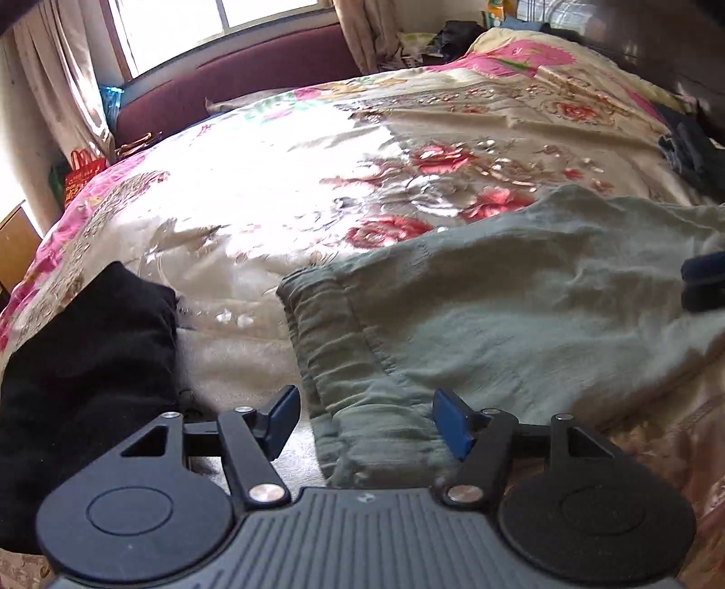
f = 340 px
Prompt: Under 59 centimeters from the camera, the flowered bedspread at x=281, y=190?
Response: yes

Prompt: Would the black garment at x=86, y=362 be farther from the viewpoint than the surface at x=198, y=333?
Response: no

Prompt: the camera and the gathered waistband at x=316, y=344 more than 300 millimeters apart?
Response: no

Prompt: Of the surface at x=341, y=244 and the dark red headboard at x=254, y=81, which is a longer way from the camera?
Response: the dark red headboard at x=254, y=81

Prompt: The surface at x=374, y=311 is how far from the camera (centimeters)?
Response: 20.0 centimeters

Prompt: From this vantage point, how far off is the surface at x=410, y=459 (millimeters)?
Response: 137 millimeters

